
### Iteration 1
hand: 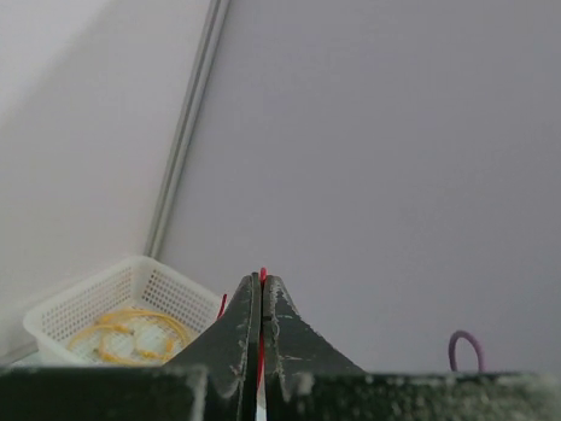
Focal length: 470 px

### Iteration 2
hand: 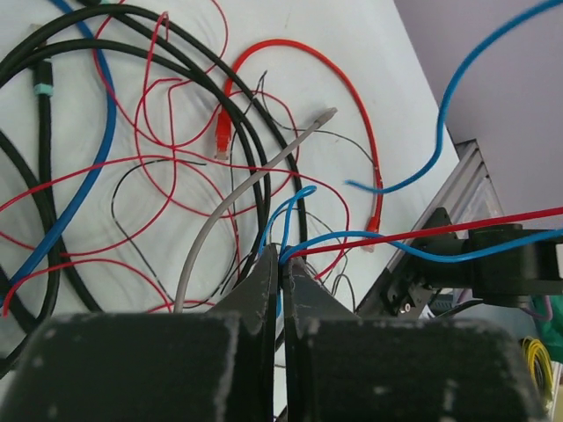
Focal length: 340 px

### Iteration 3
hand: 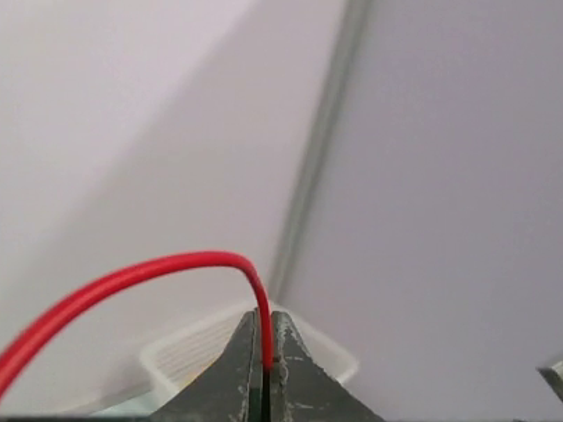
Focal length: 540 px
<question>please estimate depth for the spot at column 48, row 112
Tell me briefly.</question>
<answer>Looks like 63.9 centimeters.</answer>
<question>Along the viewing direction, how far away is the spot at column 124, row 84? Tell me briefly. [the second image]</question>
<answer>25.0 centimeters from the camera.</answer>
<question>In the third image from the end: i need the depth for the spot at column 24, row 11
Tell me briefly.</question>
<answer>I'd estimate 58.5 centimeters.</answer>
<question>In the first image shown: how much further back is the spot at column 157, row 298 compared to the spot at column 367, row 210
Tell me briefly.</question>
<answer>The spot at column 157, row 298 is farther by 22.7 centimeters.</answer>
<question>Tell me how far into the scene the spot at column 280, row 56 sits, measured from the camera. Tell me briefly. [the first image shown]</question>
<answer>Looks like 86.1 centimeters.</answer>
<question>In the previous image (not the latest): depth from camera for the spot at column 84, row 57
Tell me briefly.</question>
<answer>It's roughly 23.6 centimeters from the lens.</answer>
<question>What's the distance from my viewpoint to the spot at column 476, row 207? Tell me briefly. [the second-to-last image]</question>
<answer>Approximately 60.4 centimeters.</answer>
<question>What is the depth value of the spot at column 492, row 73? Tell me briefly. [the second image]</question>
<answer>Estimated at 56.6 centimeters.</answer>
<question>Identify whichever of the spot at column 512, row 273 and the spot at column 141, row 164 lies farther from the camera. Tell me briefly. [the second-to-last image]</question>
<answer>My answer is the spot at column 512, row 273.</answer>
